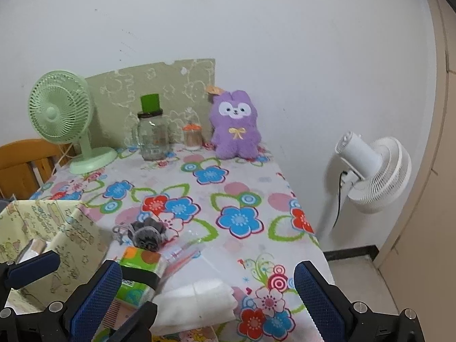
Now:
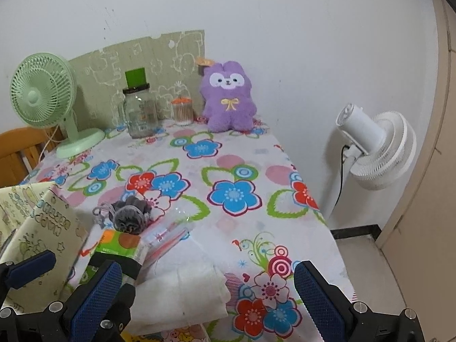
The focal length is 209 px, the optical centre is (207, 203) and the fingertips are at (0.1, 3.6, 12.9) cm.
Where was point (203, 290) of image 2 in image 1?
[216, 297]
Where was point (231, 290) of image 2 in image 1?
[237, 300]
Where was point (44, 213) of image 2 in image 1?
[73, 229]
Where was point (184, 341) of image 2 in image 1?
[198, 340]
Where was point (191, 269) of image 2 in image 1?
[204, 282]
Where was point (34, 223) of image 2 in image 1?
[64, 237]
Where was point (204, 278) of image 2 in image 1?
[216, 288]
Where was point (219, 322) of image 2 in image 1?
[226, 326]
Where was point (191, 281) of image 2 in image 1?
[205, 291]
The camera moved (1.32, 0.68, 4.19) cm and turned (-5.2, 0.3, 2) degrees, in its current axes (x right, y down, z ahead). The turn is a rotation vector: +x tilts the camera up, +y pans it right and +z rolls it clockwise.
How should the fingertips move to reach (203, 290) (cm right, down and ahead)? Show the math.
In image 1: (216, 297)
Lens distortion: too large to triangulate
Estimated depth ~ 14.7 cm
Right of the camera ~ -0.3 cm
Down from the camera ~ 6.5 cm
From the fingertips = (right, down, depth) - fingertips = (-0.3, 6.5, 14.7) - (0.1, 3.6, 12.9) = (-0.4, 2.9, 1.8) cm
If I closed now, would that point be between the fingertips? no
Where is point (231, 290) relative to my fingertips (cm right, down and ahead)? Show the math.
In image 1: (237, 300)
Lens distortion: too large to triangulate
Estimated depth ~ 20.0 cm
Right of the camera ~ 2.5 cm
Down from the camera ~ 8.9 cm
From the fingertips = (right, down, depth) - fingertips = (2.5, 8.9, 20.0) - (0.1, 3.6, 12.9) = (2.4, 5.3, 7.1) cm
If I closed now, would that point be between the fingertips? no
